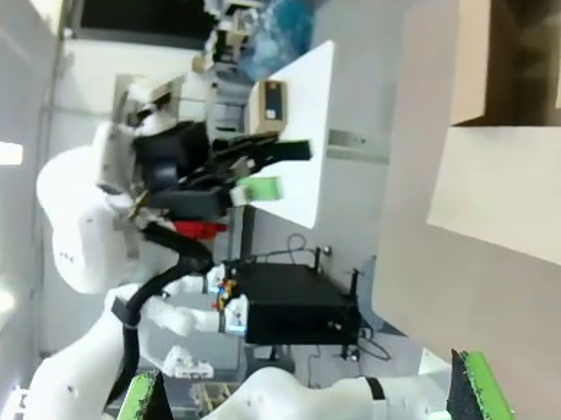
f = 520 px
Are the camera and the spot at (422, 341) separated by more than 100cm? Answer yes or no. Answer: No
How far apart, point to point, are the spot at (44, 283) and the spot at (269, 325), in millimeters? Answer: About 3605mm
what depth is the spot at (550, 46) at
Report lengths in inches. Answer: About 22.8in
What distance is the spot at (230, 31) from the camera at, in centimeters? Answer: About 459.9cm
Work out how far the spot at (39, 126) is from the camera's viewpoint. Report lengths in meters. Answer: About 4.860m
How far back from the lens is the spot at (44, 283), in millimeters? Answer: About 5264mm
